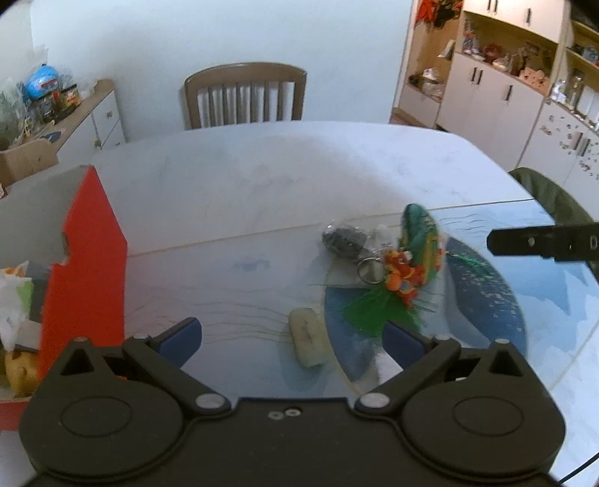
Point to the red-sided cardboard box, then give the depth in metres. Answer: 86,262, 0.17 meters
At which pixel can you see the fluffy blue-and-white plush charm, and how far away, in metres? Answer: Not in view.
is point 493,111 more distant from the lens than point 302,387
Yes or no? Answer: Yes.
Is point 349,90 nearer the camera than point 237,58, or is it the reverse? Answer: Point 237,58.
